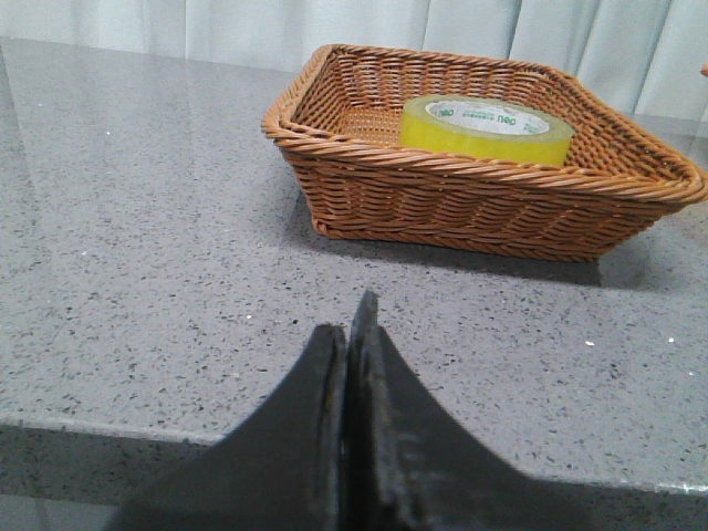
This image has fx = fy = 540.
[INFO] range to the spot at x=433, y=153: 27 cm.
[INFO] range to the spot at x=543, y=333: 26 cm.
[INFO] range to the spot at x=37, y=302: 24 cm.
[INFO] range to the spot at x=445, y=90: 56 cm.
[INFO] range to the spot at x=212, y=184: 38 cm.
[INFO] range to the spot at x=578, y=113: 45 cm.
